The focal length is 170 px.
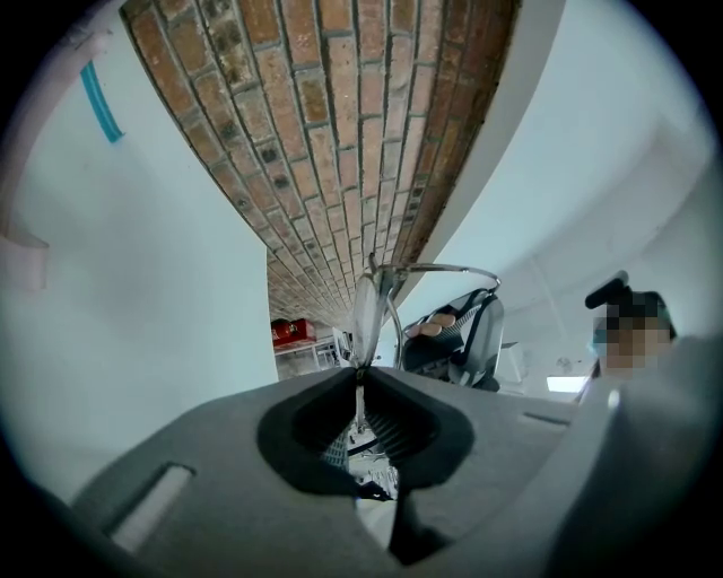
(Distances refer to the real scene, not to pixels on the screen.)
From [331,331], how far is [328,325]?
0.099 m

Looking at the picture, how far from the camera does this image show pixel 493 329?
140 millimetres

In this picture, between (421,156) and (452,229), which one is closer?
(421,156)

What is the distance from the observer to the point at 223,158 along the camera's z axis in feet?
0.842

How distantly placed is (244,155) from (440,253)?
0.824 m

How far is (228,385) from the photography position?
248 mm

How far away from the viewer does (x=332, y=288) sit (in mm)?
1166

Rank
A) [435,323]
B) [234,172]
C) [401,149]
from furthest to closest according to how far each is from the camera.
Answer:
[401,149], [234,172], [435,323]

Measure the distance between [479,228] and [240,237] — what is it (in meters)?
0.863

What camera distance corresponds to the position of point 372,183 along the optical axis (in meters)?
0.472

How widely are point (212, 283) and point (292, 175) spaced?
315 millimetres

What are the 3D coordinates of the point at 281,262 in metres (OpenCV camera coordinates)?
(-0.352, -0.116, 0.705)

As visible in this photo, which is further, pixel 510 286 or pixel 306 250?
pixel 510 286

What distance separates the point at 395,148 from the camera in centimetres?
37.8

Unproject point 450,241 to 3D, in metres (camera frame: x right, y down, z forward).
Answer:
(0.380, -0.207, 0.675)

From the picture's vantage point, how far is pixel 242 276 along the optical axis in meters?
0.389

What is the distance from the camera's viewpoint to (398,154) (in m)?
0.395
